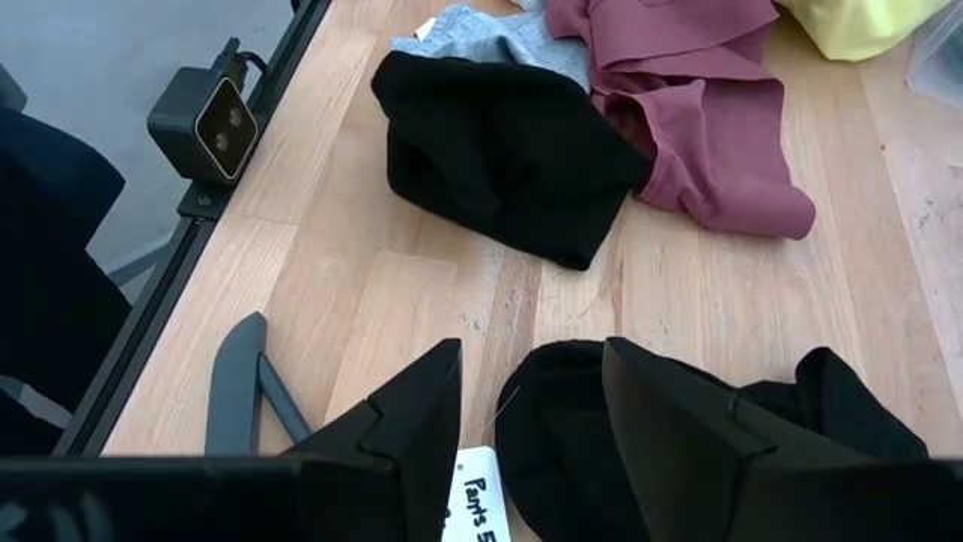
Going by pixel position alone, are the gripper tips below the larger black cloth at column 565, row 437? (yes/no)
no

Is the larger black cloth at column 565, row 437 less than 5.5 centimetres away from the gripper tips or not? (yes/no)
no

